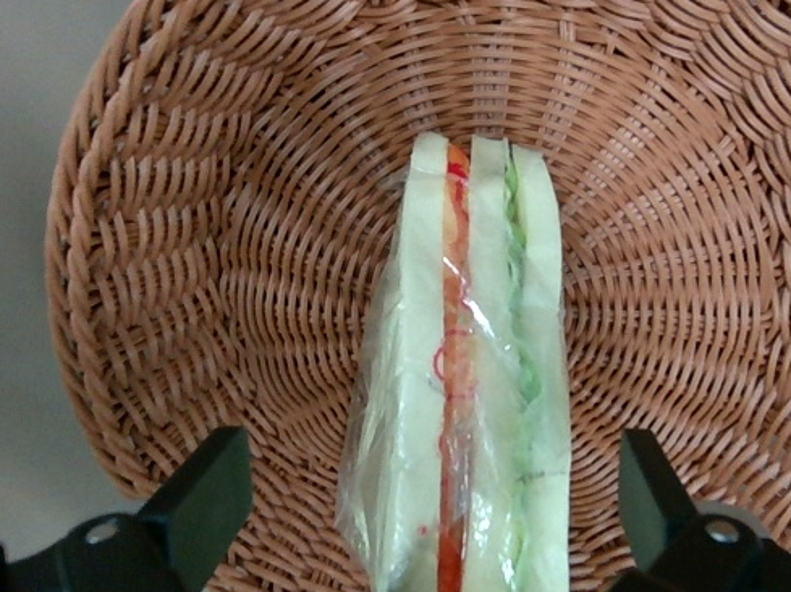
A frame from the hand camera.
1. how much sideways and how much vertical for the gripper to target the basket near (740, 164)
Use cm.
right 10.4, up 6.7
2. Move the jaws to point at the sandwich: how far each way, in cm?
right 0.7, up 0.9
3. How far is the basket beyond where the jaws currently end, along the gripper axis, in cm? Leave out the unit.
7.4
